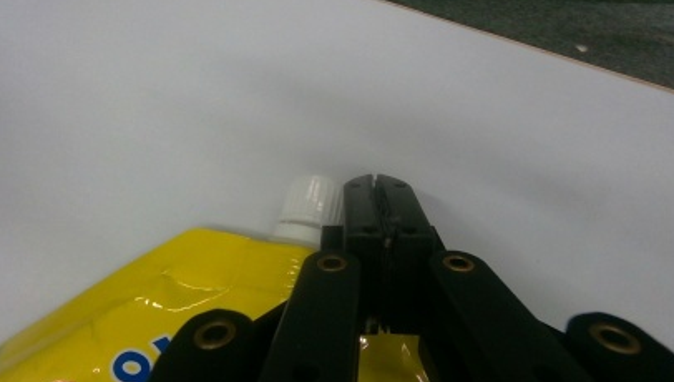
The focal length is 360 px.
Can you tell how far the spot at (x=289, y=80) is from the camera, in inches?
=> 5.7
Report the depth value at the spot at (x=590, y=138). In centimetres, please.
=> 13.2
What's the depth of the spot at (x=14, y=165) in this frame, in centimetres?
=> 13.0
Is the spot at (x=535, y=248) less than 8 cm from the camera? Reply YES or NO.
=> NO
